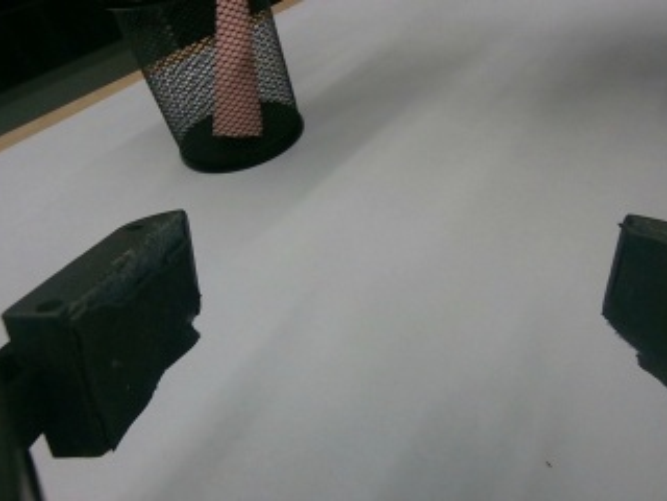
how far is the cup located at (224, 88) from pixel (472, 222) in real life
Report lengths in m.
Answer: 0.159 m
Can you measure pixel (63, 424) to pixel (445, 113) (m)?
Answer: 0.269 m
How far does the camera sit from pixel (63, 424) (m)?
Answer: 0.069 m
